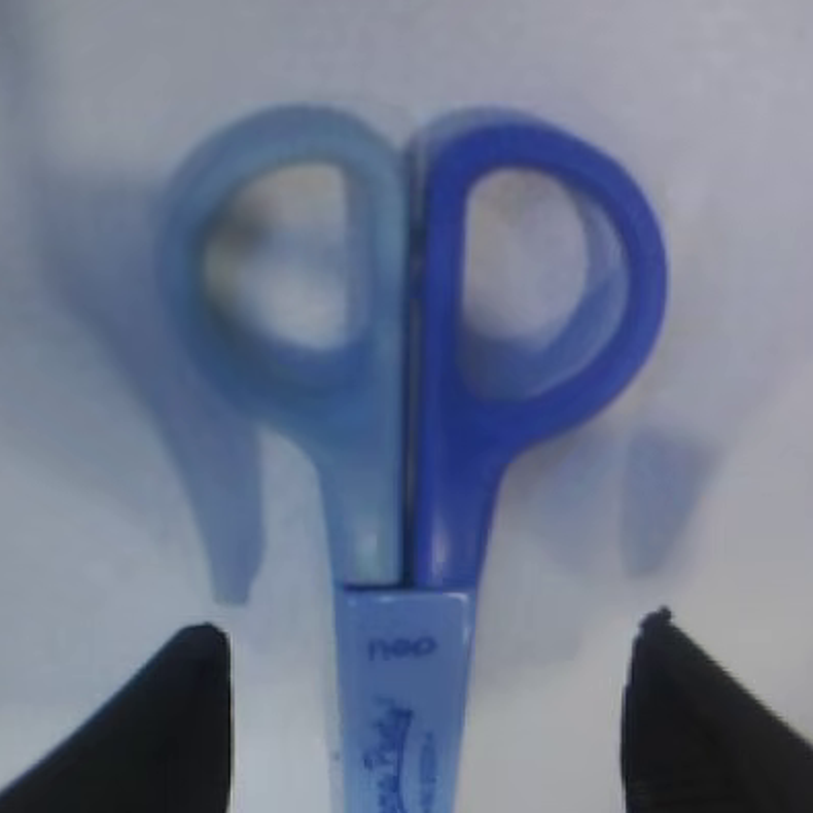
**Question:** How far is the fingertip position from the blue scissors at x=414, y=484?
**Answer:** roughly 2.6 centimeters

